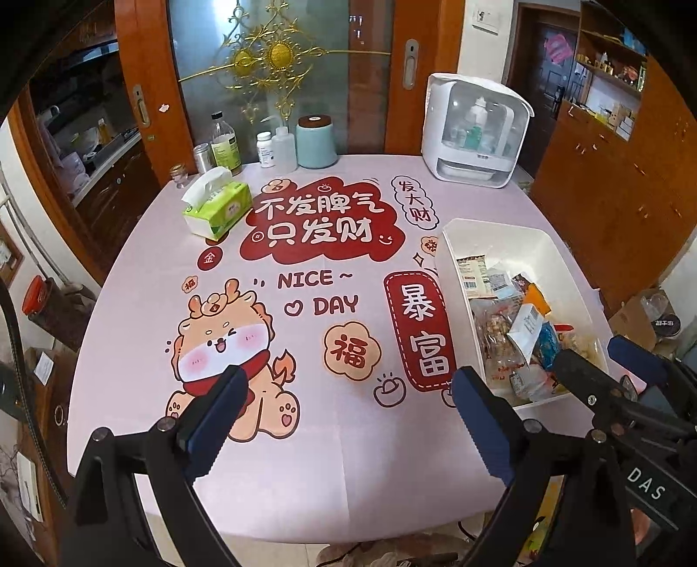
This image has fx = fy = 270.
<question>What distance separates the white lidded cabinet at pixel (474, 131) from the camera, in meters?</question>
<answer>0.546</answer>
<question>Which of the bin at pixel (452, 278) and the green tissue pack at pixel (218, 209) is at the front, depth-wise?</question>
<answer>bin</answer>
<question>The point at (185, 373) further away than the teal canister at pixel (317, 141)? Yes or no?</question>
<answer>no</answer>
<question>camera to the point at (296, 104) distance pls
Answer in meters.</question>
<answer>0.623</answer>
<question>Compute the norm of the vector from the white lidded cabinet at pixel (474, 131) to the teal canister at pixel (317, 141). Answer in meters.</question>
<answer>0.414</answer>
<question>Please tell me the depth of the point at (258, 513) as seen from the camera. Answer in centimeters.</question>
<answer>24.1</answer>
